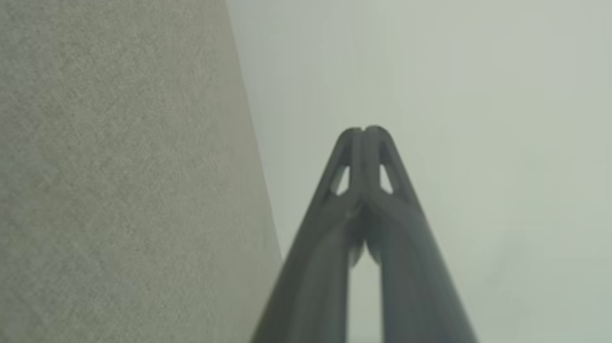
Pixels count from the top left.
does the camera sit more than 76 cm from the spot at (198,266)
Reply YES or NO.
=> NO.
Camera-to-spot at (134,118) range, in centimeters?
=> About 24.6 cm.
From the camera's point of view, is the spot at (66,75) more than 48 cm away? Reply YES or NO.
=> NO.
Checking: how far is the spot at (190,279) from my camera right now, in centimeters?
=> About 32.9 cm.
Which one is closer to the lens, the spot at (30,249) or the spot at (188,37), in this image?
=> The spot at (30,249).
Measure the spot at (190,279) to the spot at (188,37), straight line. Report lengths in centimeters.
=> About 17.4 cm.
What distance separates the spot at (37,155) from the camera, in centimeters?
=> About 18.7 cm.
